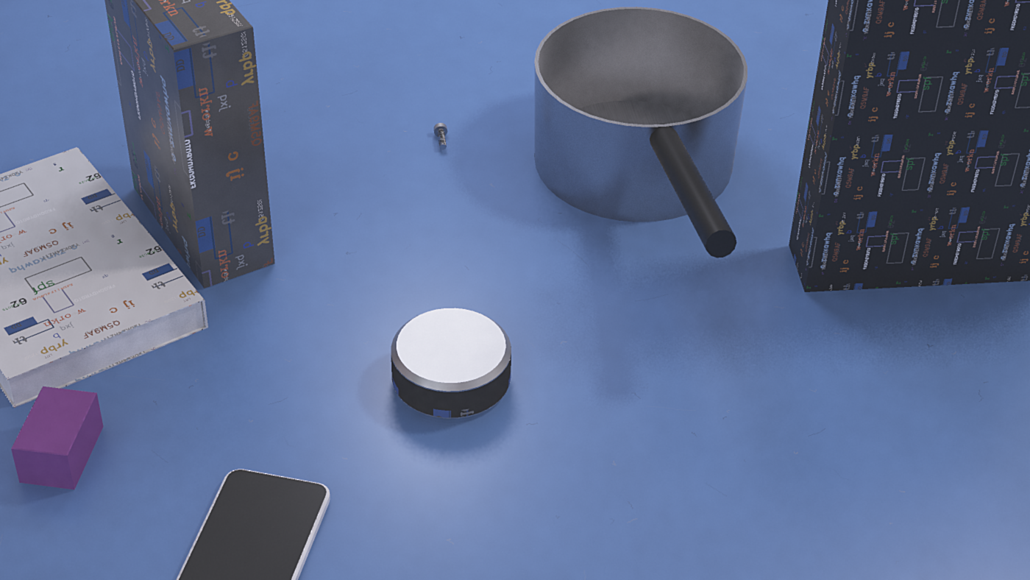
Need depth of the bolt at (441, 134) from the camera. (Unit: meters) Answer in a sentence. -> The estimated depth of the bolt at (441, 134) from the camera is 1.46 m.
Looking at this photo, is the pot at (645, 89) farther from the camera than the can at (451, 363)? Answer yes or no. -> yes
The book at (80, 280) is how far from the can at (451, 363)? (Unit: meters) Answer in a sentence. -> Measured in 3D, the distance from the can at (451, 363) to the book at (80, 280) is 0.29 m.
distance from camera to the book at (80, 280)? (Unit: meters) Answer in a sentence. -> The book at (80, 280) sits 1.29 m from the camera.
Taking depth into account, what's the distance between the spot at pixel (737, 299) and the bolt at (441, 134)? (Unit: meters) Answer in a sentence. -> Between the spot at pixel (737, 299) and the bolt at (441, 134), the distance is 0.30 m.
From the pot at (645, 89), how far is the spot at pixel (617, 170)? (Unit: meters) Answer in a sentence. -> The distance separating the pot at (645, 89) and the spot at pixel (617, 170) is roughly 0.17 m.
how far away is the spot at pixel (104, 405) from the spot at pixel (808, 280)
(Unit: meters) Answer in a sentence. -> The direct distance between the spot at pixel (808, 280) and the spot at pixel (104, 405) works out to 0.53 m.
